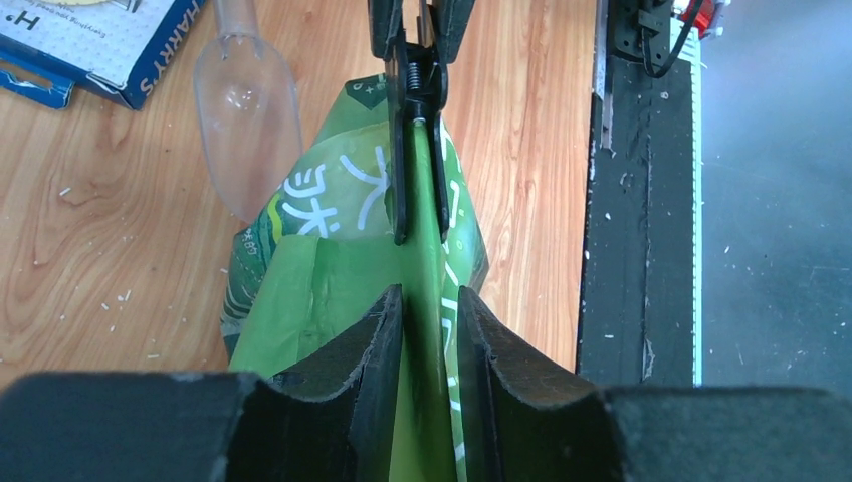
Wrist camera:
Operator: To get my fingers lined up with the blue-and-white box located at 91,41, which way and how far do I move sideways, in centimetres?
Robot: 20.1 left
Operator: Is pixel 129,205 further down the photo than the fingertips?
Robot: no
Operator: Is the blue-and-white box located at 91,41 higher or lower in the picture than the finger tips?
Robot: higher
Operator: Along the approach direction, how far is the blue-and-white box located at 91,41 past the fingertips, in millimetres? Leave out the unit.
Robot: 171
